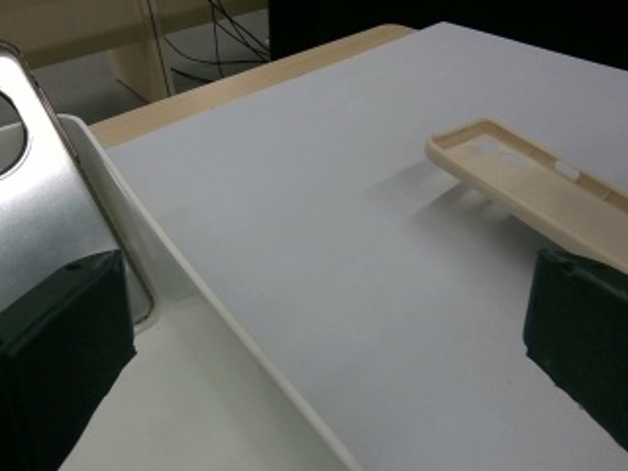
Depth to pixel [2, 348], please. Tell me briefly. Roughly 2.2 inches from the viewpoint.
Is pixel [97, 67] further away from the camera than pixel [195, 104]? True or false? True
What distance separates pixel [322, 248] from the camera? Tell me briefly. About 11.3 inches from the camera.
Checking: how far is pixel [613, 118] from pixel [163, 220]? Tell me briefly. Somewhere around 16.8 inches.
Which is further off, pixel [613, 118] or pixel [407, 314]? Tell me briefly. Pixel [613, 118] is further.
